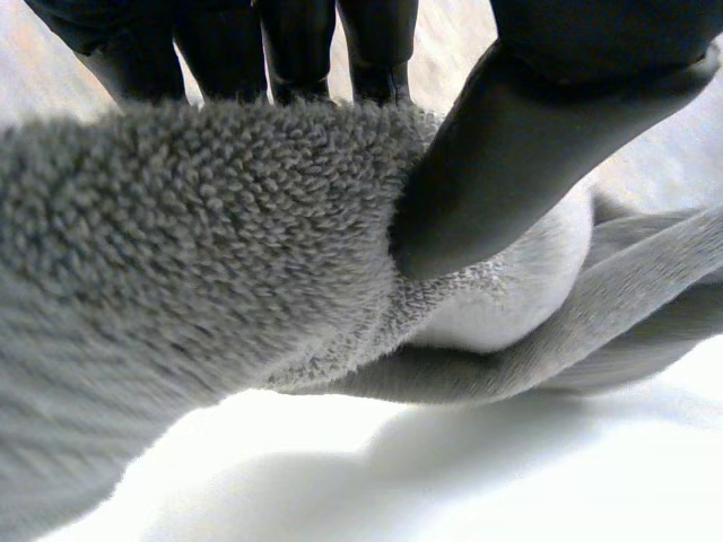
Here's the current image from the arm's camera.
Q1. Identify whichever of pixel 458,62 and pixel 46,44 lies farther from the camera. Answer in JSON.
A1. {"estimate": "pixel 458,62"}

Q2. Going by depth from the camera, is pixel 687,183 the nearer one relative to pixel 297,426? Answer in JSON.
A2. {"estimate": false}

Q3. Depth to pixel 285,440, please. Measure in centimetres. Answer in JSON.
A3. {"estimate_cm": 45.7}

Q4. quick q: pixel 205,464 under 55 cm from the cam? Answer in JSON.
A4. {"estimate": true}

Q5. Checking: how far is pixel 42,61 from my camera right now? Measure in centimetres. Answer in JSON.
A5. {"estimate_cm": 47.1}

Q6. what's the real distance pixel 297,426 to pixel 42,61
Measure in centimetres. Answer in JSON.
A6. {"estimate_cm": 47.9}

